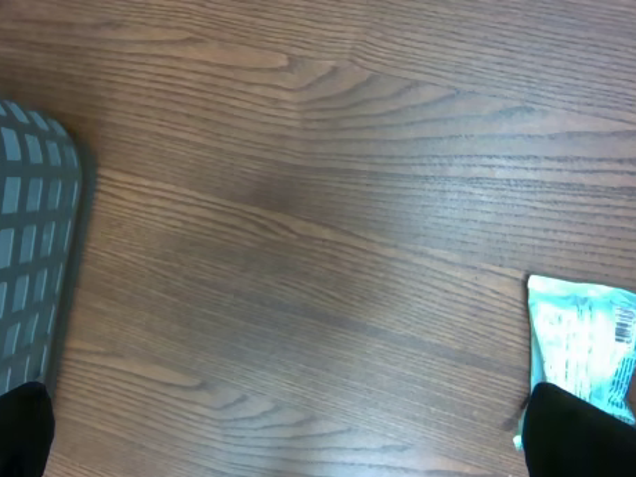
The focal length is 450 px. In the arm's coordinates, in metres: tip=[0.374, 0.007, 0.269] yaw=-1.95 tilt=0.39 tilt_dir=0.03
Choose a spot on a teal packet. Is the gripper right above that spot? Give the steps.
Teal packet: pixel (592, 318)
Going straight down, the gripper lands at: (333, 260)
Offset right in the image ≈ 0.194 m
Offset up in the image ≈ -0.039 m
Image right, in the arm's axes = (cos(yaw), sin(yaw)) = (cos(-1.95), sin(-1.95)) = (-0.370, -0.929)
Image up, in the arm's axes = (-sin(yaw), cos(yaw)) = (0.929, -0.370)
Move = offset right × image right + offset up × image up = 0.194 × (-0.370, -0.929) + (-0.039) × (0.929, -0.370) = (-0.108, -0.166) m
Goal = tip + move = (0.374, 0.007) + (-0.108, -0.166) = (0.266, -0.159) m
Distance to move = √((-0.108)² + (-0.166)²) = 0.198 m
Lined up (within 0.02 m)? 0.198 ≥ 0.02, so no
